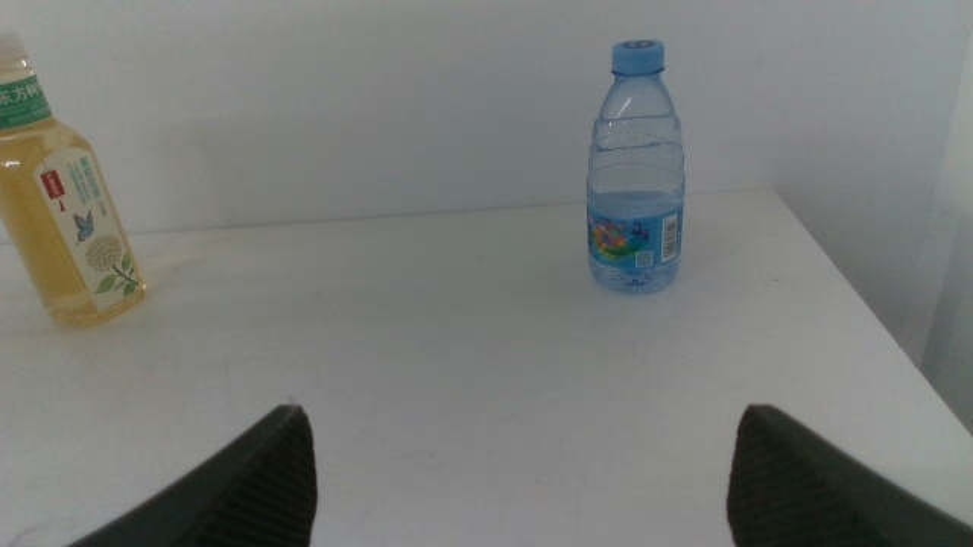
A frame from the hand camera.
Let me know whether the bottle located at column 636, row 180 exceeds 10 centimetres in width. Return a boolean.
false
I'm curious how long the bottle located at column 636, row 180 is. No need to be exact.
about 17 centimetres
